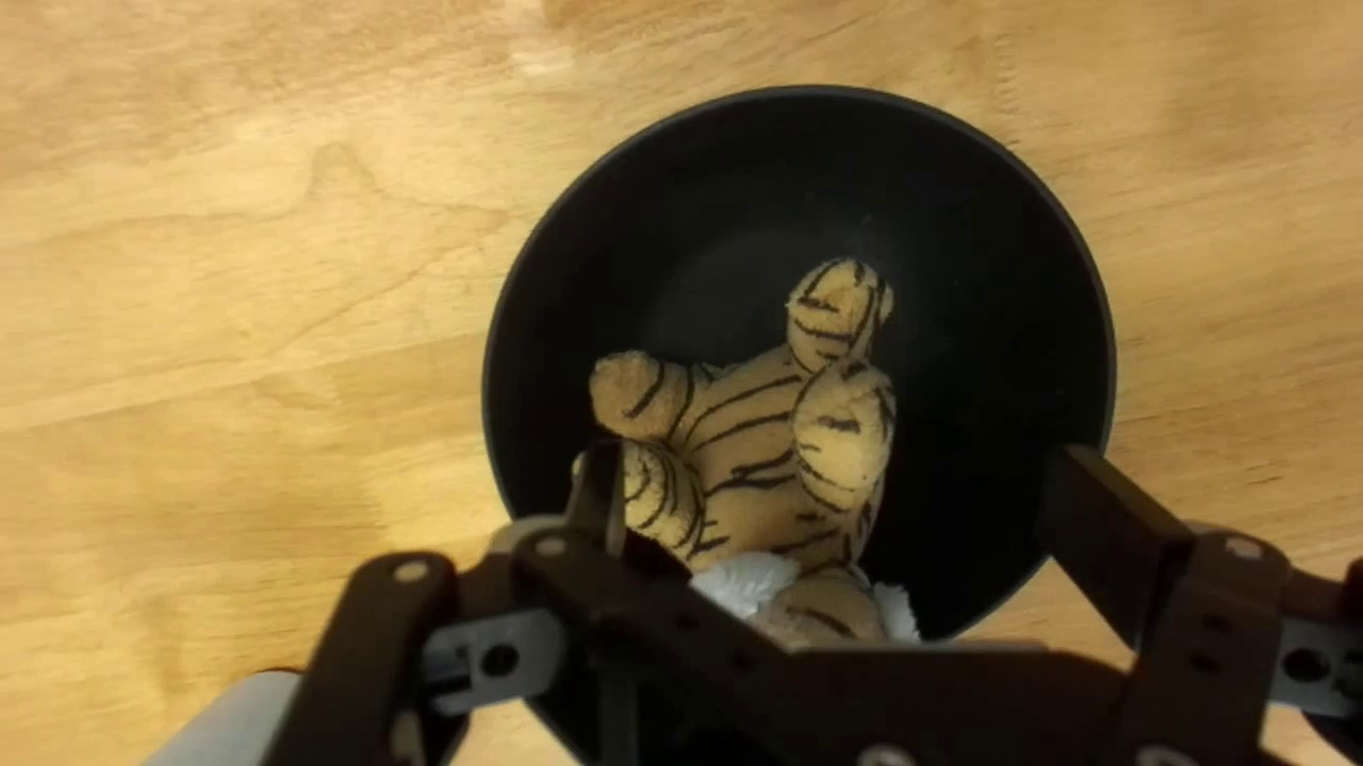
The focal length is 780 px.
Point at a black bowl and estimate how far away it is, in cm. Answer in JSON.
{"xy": [783, 179], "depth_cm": 24.6}
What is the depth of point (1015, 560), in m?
0.21
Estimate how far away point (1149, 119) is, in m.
0.25
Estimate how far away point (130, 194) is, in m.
0.26
